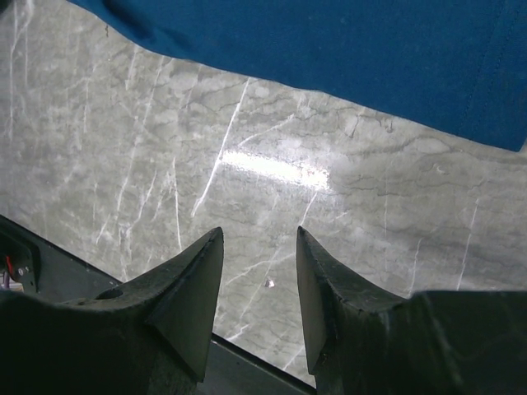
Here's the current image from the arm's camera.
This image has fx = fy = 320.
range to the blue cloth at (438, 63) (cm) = 15.2
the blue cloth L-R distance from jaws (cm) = 8.5 to the right
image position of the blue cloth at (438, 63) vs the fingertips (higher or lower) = higher
